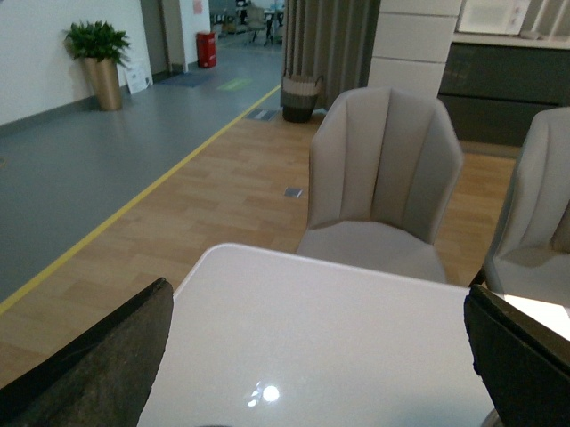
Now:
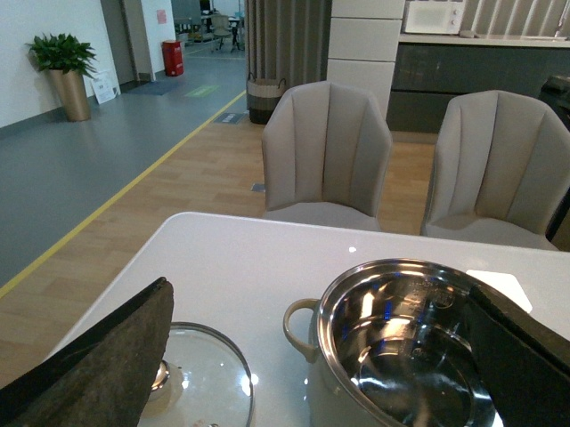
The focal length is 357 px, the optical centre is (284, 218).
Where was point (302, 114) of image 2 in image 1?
[356, 123]
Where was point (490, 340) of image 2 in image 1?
on the gripper
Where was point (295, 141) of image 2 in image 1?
[346, 153]
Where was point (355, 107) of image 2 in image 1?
[419, 118]
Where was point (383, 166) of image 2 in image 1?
[448, 189]
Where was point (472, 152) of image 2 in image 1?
[557, 178]
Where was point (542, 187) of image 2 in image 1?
out of view
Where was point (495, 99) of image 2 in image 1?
out of view
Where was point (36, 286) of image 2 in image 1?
[56, 289]
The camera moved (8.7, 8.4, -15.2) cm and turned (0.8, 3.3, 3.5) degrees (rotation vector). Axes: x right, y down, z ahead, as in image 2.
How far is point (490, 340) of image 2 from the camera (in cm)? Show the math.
Same point in image 1: it moves with the camera, so can't triangulate
Depth ≈ 8.8 cm
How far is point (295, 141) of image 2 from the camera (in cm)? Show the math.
Same point in image 1: (346, 153)
Lens distortion: small
Without the rotation = (346, 153) rotated by (-0.8, -3.3, -3.5) degrees = (321, 156)
Disparity in x = 321 − 295 = 26 px
Pixels from centre = 321 − 284 = 37 px
Depth = (focal length × move right − pixels from centre × move ahead) / disparity = (357 × 8.7 − 37 × (-15.2)) / 26 = (3105.9 − (-562.4)) / 26 = 3668.3 / 26 = 141.1 cm
